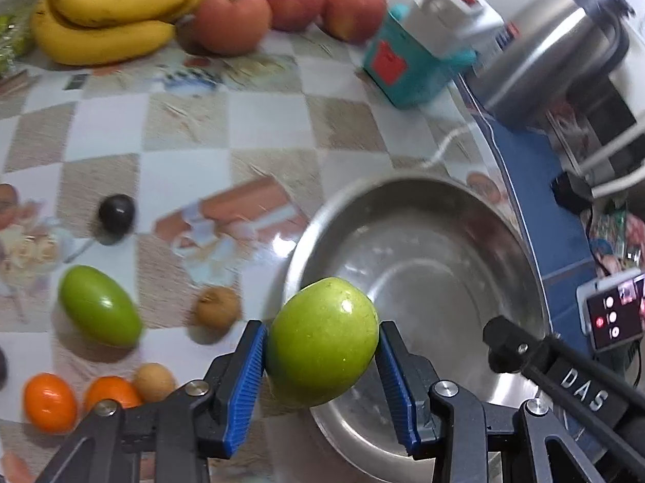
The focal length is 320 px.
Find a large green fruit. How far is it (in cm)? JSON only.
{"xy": [323, 336], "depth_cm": 9.8}
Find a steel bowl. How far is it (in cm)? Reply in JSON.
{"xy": [441, 254], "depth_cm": 24.8}
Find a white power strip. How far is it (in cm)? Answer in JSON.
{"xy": [456, 21], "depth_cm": 17.4}
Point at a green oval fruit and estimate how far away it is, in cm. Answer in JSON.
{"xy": [99, 313], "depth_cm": 13.3}
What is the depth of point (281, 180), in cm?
22.4
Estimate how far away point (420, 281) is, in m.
0.234
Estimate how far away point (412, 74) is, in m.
0.251
